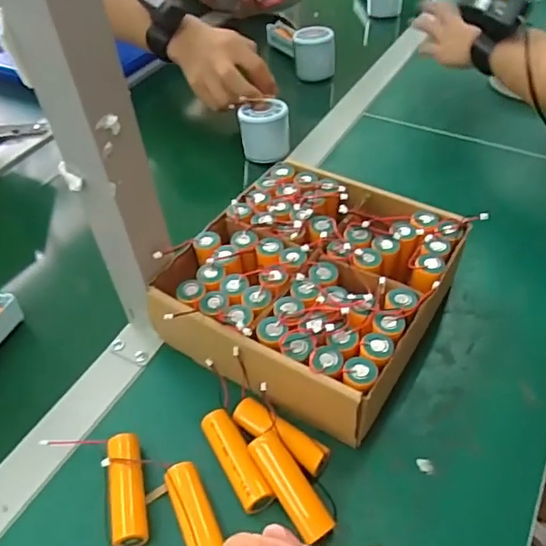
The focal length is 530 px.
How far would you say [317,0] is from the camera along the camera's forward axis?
3.326 feet

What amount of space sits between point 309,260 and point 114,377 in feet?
0.609

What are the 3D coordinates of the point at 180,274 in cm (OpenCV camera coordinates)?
(-7.6, 0.1, 43.4)

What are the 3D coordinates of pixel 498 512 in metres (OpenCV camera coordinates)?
(0.147, 0.157, 0.348)

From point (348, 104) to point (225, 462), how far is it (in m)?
0.513

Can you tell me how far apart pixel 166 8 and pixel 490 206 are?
1.509ft

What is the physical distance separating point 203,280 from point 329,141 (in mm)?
329

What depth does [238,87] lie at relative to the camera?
2.021ft

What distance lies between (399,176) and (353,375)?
18.28 inches

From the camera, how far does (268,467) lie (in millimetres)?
352

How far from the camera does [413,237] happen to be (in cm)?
42.9

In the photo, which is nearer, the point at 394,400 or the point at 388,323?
the point at 388,323

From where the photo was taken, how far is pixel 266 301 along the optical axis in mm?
388

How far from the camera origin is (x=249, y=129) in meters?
0.620

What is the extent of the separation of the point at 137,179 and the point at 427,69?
2.016ft

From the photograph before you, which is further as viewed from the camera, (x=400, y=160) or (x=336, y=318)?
(x=400, y=160)

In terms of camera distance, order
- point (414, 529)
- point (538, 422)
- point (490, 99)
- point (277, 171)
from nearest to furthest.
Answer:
point (414, 529) → point (538, 422) → point (277, 171) → point (490, 99)

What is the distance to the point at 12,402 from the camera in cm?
48.5

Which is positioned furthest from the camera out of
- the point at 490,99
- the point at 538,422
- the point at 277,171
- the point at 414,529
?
the point at 490,99

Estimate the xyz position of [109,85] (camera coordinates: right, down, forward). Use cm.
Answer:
(-9.6, -11.0, 31.5)

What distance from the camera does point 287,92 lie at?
861mm

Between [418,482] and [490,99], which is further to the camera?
[490,99]

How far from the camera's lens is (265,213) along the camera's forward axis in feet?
1.474
